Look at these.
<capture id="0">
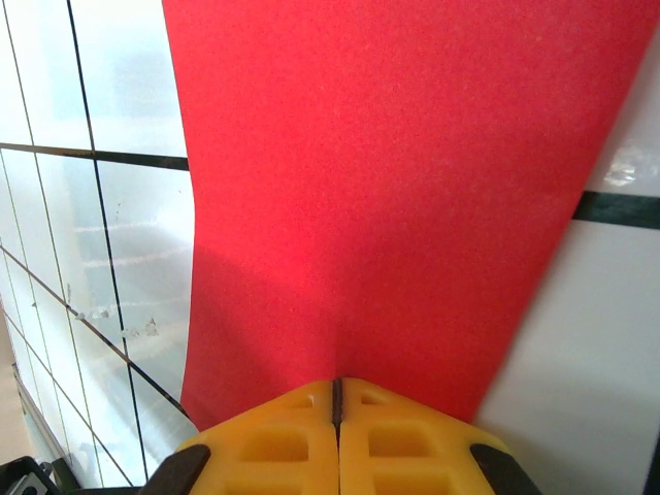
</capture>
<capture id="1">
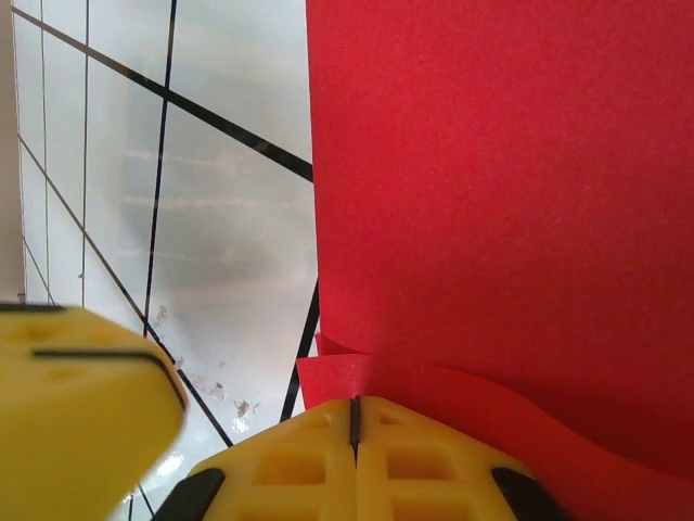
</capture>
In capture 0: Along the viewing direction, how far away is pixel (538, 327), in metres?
Seen from the camera, pixel (538, 327) lies at a depth of 0.062 m.

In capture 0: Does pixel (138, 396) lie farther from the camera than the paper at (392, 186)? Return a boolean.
True

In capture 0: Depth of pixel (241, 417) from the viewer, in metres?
Pixel (241, 417) lies at roughly 0.072 m from the camera.

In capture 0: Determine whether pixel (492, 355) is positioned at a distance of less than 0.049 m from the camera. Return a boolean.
False

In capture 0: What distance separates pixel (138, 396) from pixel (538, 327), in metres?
The Euclidean distance from pixel (138, 396) to pixel (538, 327) measures 0.200 m.

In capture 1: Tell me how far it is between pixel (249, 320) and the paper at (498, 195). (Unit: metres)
A string stretched from pixel (249, 320) to the paper at (498, 195) would measure 0.086 m.

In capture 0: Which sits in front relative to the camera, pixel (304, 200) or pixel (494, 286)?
Of pixel (494, 286) and pixel (304, 200), the one nearer the lens is pixel (494, 286).

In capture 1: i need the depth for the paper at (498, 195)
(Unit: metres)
In camera coordinates, the paper at (498, 195) has a depth of 0.069 m.

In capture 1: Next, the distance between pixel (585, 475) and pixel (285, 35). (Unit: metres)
Going straight from pixel (585, 475) to pixel (285, 35) covers 0.108 m.

